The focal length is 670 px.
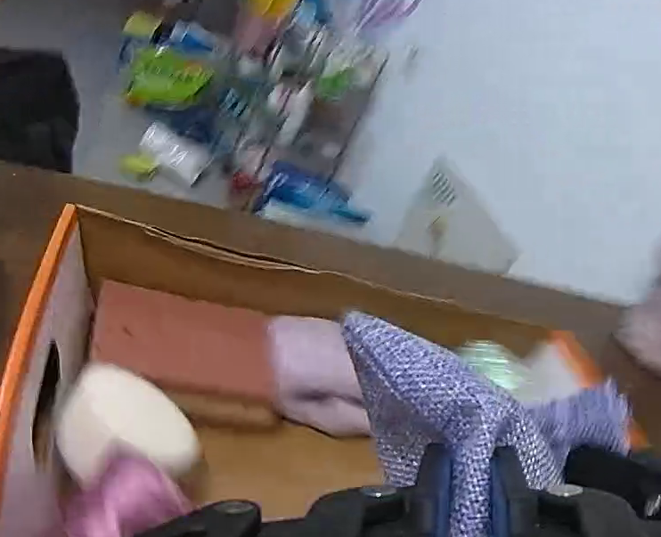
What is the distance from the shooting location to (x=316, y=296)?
391 millimetres

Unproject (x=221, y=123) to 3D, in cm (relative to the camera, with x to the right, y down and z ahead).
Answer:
(-42.3, -54.2, 245.8)

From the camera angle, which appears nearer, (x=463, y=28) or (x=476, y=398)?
(x=476, y=398)

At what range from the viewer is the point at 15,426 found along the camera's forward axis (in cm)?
21.5

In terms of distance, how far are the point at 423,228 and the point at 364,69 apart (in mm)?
642

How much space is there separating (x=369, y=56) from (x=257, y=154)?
0.481 meters

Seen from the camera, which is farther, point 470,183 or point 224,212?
point 470,183

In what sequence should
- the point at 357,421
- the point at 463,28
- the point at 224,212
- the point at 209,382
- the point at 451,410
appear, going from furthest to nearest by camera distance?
1. the point at 463,28
2. the point at 224,212
3. the point at 357,421
4. the point at 209,382
5. the point at 451,410

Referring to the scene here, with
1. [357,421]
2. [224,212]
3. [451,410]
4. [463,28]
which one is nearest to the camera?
[451,410]

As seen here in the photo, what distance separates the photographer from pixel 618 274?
0.996m

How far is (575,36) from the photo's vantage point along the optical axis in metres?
1.200

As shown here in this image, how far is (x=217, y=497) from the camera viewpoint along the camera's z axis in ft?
0.980

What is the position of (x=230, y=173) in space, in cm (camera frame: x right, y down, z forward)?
(-35.1, -32.5, 226.7)

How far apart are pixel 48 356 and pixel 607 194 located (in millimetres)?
993

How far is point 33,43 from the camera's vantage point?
2.790 m

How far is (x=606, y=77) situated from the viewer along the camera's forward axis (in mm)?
1103

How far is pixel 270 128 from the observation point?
6.906ft

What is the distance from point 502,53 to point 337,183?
77.1 centimetres

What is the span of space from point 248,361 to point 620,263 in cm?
82.8

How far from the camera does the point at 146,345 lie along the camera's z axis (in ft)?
1.074

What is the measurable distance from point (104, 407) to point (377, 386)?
143 mm

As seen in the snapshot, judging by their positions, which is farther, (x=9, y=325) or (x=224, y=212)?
(x=224, y=212)

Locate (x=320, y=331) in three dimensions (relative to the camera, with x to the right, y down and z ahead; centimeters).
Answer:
(-0.6, 3.6, 37.8)
